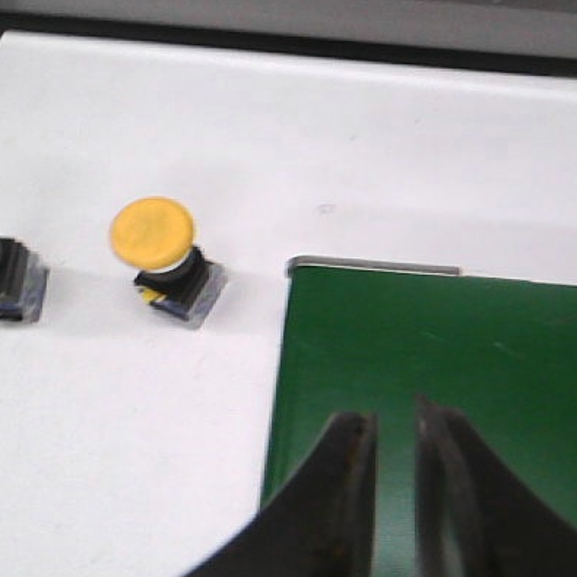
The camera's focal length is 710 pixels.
Q: Please work out how wide the yellow button is.
A: 3.8 centimeters B: 1.9 centimeters C: 2.7 centimeters D: 5.3 centimeters
A: A
Q: What distance is the yellow button from the camera at?
A: 23.2 centimeters B: 16.1 centimeters C: 33.3 centimeters D: 47.8 centimeters
A: C
